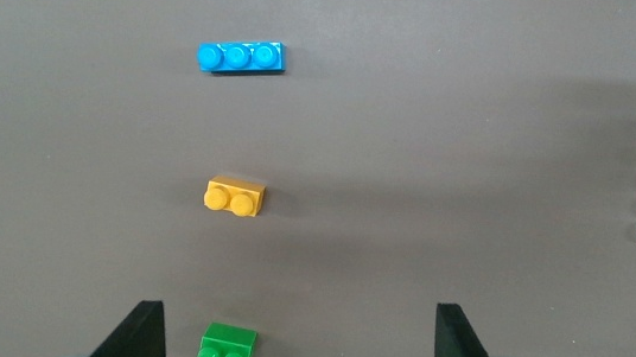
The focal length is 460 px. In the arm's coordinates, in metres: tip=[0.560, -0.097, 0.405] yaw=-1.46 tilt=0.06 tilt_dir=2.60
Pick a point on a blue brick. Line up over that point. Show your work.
Blue brick: pixel (262, 56)
Spot straight below the gripper: (335, 143)
Offset right in the picture: about -0.079 m
Offset up in the picture: about 0.107 m
Picture right, in the arm's axes = (cos(yaw), sin(yaw)) = (cos(-1.46), sin(-1.46)) = (0.111, -0.994)
Picture up, in the arm's axes = (-sin(yaw), cos(yaw)) = (0.994, 0.111)
Move = offset right * picture right + offset up * picture up = -0.079 * (0.111, -0.994) + 0.107 * (0.994, 0.111) = (0.098, 0.090) m
New position = tip + move = (0.560, -0.097) + (0.098, 0.090) = (0.658, -0.007) m
Distance to move = sqrt(0.098^2 + 0.090^2) = 0.133 m
Lined up to begin with (within 0.02 m)? 0.133 >= 0.02, so no
